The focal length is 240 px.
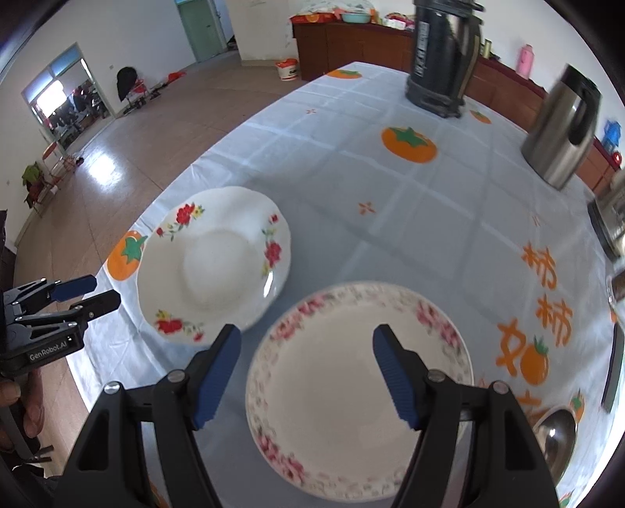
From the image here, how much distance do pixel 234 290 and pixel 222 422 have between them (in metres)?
0.132

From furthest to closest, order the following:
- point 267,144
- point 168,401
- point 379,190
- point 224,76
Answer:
point 224,76 → point 267,144 → point 379,190 → point 168,401

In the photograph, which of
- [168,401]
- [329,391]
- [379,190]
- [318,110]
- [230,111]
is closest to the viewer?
[168,401]

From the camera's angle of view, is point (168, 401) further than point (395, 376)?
No

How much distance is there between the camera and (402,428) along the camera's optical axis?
157 mm

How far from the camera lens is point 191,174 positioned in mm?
329

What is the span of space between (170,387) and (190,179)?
34.0cm

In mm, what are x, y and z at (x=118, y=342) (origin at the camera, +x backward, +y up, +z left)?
(-223, -94, 236)

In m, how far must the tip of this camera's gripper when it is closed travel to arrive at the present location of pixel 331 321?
0.061

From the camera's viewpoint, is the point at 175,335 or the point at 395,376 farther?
the point at 175,335

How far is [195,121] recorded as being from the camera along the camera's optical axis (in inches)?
80.51

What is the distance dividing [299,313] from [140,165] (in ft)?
8.647

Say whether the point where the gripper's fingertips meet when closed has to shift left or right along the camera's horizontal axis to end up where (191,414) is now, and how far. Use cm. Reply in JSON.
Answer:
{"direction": "left", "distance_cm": 3.7}

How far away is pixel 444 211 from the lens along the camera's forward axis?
0.249 metres

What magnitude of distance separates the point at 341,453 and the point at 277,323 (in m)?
0.127

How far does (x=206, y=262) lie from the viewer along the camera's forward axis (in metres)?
0.251

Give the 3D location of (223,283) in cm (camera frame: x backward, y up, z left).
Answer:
(-23.7, -1.7, 8.5)

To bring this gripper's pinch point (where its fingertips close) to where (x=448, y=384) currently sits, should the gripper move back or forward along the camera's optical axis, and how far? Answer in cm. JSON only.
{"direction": "back", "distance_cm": 6.5}

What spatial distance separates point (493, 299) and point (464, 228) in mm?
91

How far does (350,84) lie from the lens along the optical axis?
1.372 feet

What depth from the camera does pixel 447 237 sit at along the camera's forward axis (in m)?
0.234

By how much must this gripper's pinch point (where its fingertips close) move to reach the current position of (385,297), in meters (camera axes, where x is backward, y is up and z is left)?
(-0.046, 0.013, -0.060)

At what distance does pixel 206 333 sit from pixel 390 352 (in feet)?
0.530

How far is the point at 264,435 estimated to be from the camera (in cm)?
14.7

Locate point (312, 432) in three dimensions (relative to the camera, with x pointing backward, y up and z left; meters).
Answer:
(-0.166, -0.138, -0.006)

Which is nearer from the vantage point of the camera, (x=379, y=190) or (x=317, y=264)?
(x=317, y=264)

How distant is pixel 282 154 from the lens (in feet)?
1.046
